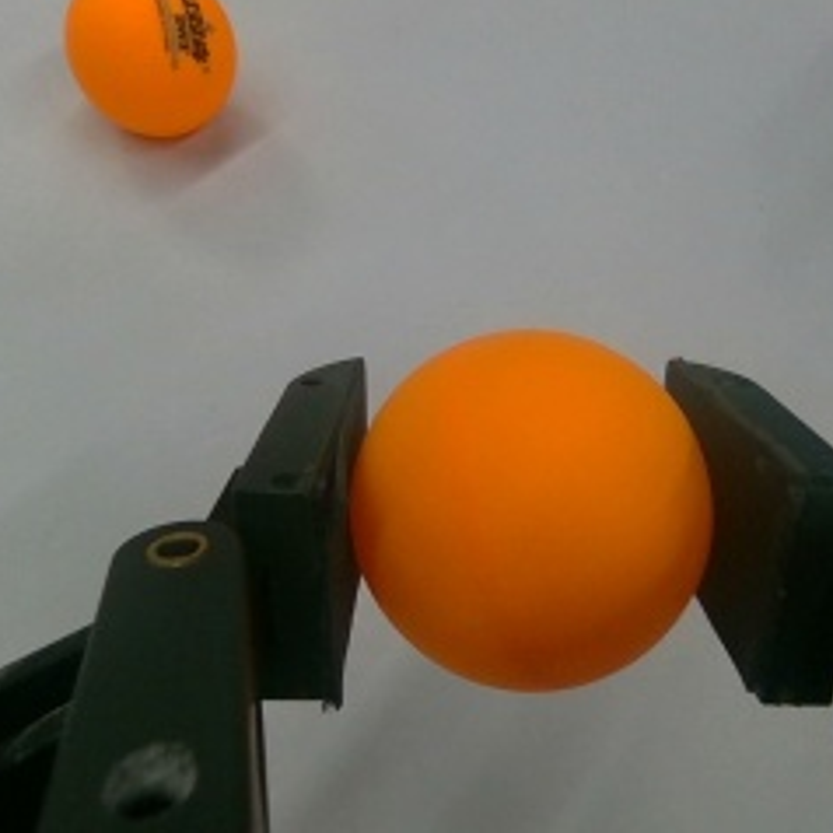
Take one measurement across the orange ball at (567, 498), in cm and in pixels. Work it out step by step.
Real span ≈ 4.0 cm
Edge pixels: (361, 567), (697, 455)
Apparent span = √((697 − 361)² + (567 − 455)²) = 354 px
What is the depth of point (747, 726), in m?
0.158
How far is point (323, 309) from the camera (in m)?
0.186
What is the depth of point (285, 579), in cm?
7.7
